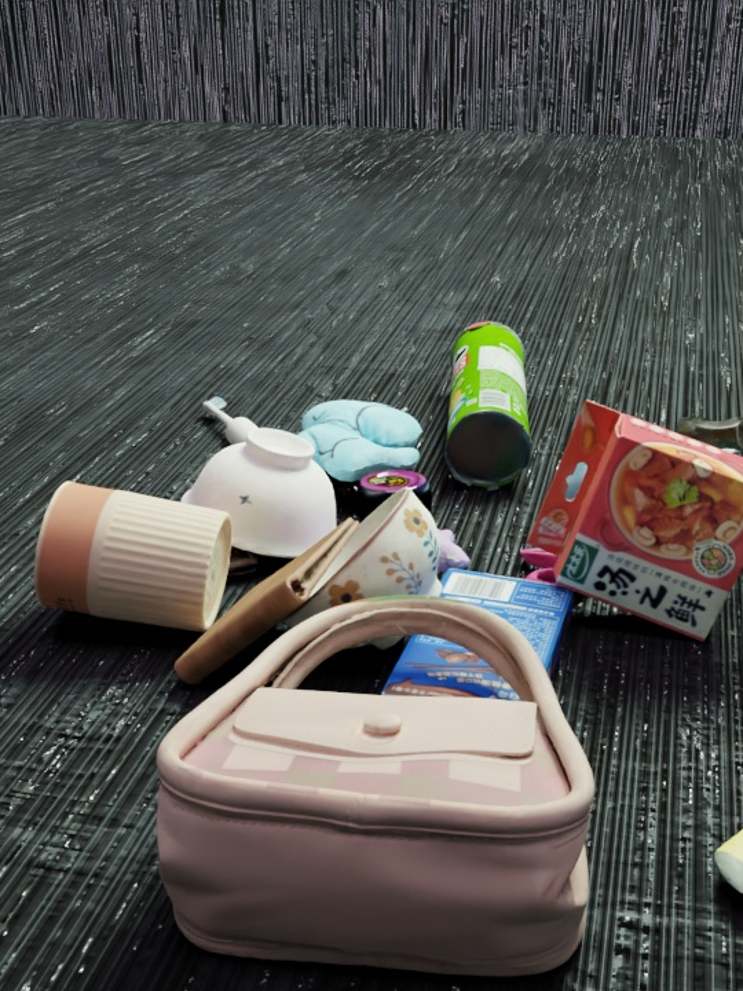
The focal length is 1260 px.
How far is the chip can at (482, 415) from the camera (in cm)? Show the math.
Opposite edges: (488, 321), (488, 488)
True size across the view ≈ 14.5 cm
Size in pixels = 488 - 321 = 167 px
Distance = focal length × true size / size in pixels = 1260 × 14.5 / 167 = 109.4 cm
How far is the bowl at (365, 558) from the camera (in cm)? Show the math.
Opposite edges: (286, 621), (439, 588)
True size across the view ≈ 9.7 cm
Size in pixels = √((439 - 286)² + (621 - 588)²) = 157 px
Distance = focal length × true size / size in pixels = 1260 × 9.7 / 157 = 77.8 cm
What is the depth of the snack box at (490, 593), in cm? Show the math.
Opposite edges: (383, 691), (571, 593)
True size across the view ≈ 12.8 cm
Size in pixels = √((571 - 383)² + (691 - 593)²) = 212 px
Distance = focal length × true size / size in pixels = 1260 × 12.8 / 212 = 76.1 cm
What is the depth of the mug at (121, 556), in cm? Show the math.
Opposite edges: (37, 541), (228, 573)
True size across the view ≈ 12.5 cm
Size in pixels = √((228 - 37)² + (573 - 541)²) = 194 px
Distance = focal length × true size / size in pixels = 1260 × 12.5 / 194 = 81.2 cm
